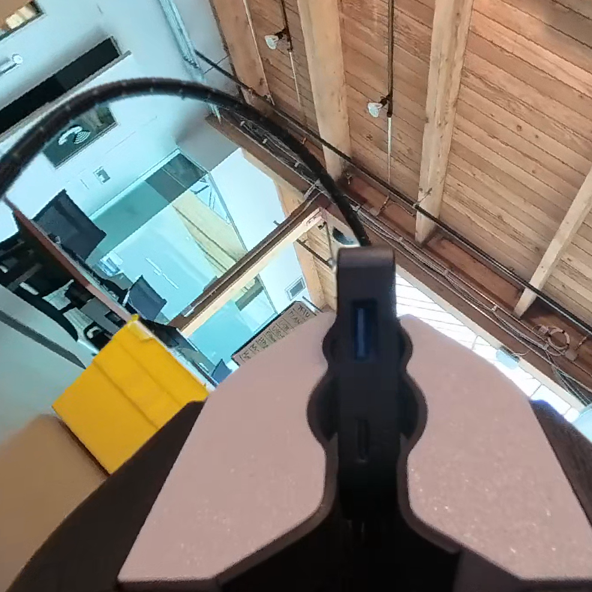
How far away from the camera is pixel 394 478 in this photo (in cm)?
9.7

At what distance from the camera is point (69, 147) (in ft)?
17.69

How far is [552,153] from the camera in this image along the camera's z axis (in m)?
3.24

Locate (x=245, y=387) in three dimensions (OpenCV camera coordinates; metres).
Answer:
(-0.009, 0.019, 0.098)

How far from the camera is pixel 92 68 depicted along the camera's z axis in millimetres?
5144

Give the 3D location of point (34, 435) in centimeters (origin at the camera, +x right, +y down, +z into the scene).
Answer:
(-18.6, 10.6, 37.7)

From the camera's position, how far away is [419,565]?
66mm

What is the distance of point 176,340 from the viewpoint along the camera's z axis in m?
3.06

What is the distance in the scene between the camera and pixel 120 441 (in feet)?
1.39

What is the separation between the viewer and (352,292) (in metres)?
0.10

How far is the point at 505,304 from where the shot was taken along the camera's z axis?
4565 mm
